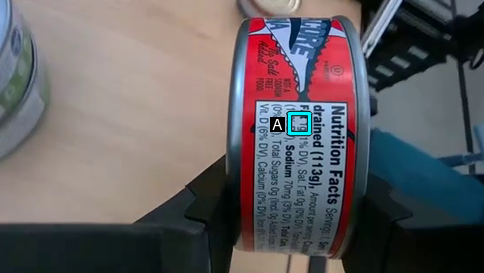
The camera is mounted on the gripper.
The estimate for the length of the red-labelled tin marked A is 6.9 cm.
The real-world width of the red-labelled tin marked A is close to 3.6 cm.
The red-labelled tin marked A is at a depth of 7.2 cm.
